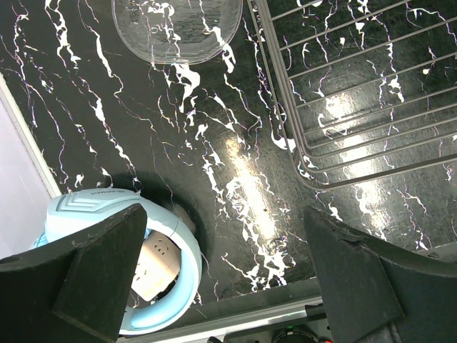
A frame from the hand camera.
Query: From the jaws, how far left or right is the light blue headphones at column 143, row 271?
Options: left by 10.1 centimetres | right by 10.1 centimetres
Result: left by 10.1 centimetres
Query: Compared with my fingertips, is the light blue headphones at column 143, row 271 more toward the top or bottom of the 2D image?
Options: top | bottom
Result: bottom
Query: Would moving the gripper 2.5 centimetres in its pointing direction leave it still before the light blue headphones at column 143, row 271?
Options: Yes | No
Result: Yes
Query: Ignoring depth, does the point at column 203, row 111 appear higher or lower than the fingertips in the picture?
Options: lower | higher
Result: higher
